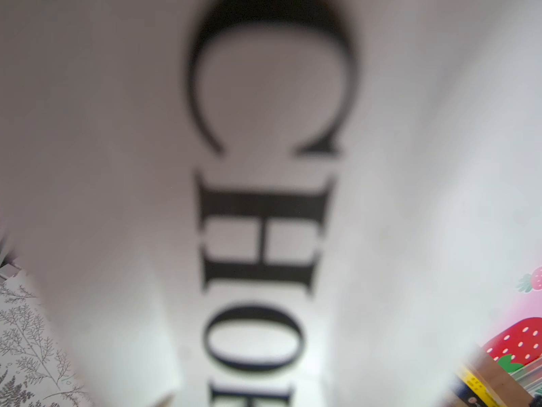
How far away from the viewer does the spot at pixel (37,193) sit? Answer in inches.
1.4 inches

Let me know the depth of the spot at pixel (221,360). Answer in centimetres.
4.6 centimetres

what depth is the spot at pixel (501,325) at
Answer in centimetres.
64.0 centimetres

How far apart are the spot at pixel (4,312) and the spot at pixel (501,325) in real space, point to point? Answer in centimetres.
107.8 centimetres

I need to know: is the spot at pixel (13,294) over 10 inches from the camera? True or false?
True

